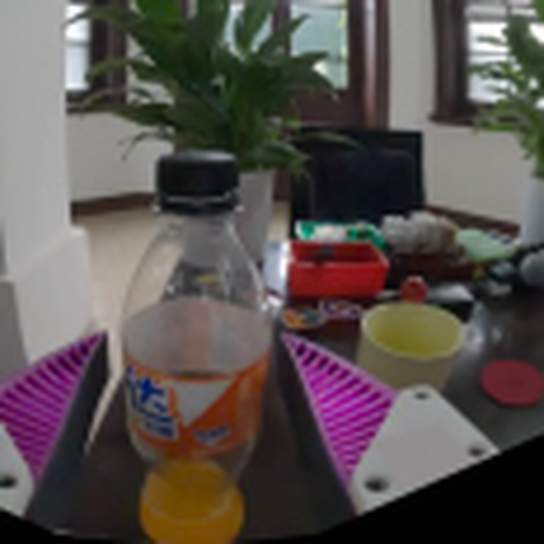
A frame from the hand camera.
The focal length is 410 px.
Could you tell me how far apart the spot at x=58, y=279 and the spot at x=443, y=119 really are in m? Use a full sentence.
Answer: The direct distance between the spot at x=58, y=279 and the spot at x=443, y=119 works out to 3.44 m.
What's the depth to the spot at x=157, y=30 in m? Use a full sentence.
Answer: Relative to the camera, the spot at x=157, y=30 sits at a depth of 0.53 m.
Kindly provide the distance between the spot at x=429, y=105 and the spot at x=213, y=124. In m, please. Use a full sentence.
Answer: The direct distance between the spot at x=429, y=105 and the spot at x=213, y=124 works out to 3.50 m.
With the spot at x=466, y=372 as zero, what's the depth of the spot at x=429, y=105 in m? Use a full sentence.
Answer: Depth-wise, the spot at x=429, y=105 exceeds the spot at x=466, y=372 by 3.01 m.
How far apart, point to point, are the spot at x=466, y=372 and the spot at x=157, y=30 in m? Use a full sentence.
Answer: The spot at x=157, y=30 lies at a distance from the spot at x=466, y=372 of about 0.64 m.
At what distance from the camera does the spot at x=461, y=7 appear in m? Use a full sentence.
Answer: The spot at x=461, y=7 has a depth from the camera of 2.98 m.
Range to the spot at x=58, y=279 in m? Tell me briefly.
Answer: The spot at x=58, y=279 is at a depth of 1.41 m.
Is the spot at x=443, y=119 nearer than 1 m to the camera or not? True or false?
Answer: false
